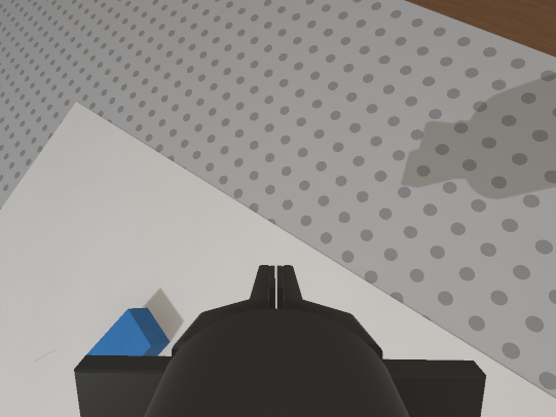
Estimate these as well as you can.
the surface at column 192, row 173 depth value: 0.310 m
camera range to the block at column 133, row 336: 0.255 m
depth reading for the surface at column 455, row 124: 0.247 m
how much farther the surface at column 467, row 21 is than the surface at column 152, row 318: 0.835 m
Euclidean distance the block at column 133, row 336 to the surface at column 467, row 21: 1.375 m
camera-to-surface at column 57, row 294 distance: 0.321 m
